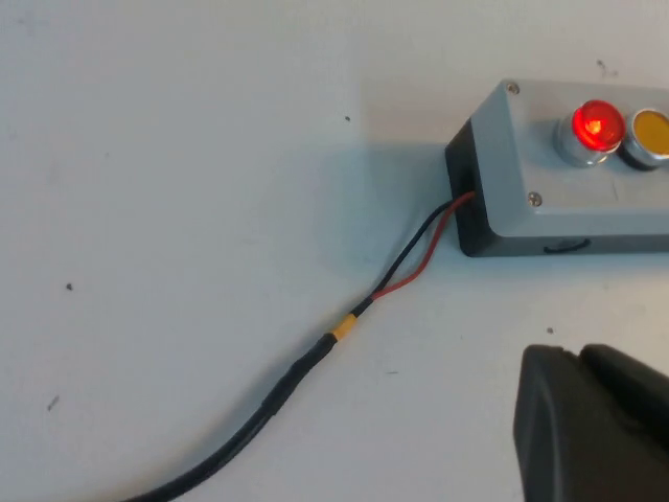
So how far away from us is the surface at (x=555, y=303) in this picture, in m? 0.341
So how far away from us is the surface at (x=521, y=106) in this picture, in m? 0.294
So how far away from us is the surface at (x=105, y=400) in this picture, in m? 0.282
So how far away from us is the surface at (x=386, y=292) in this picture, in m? 0.321
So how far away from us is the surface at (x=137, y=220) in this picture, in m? 0.310
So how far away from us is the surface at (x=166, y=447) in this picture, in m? 0.282
